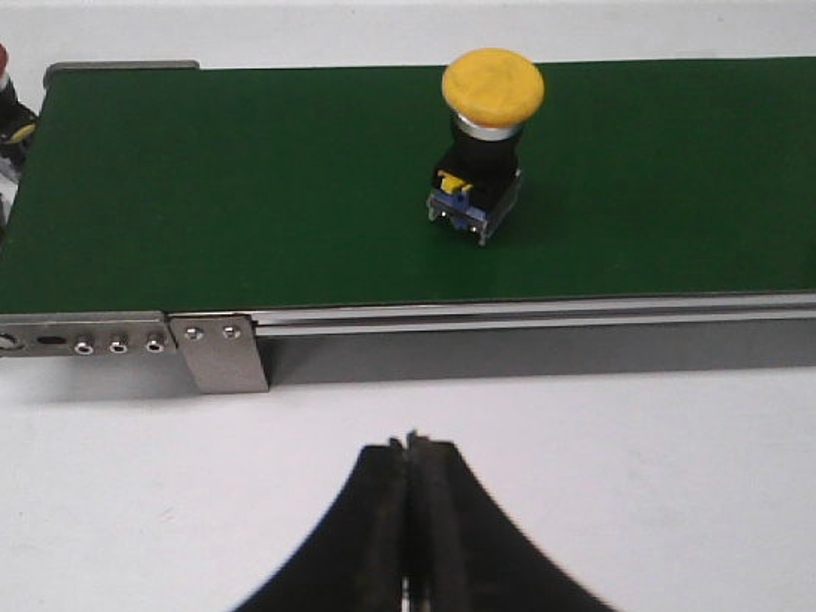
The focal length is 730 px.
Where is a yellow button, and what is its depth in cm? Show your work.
Position in the image: (493, 85)
Endpoints: (442, 87), (542, 87)
Apparent span = 542 - 442 = 100 px
True span ≈ 3.7 cm
Distance = focal length × true span / apparent span = 730 × 3.7 / 100 = 27.0 cm
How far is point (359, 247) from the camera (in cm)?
32.4
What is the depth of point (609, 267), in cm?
31.9
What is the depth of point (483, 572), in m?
0.078
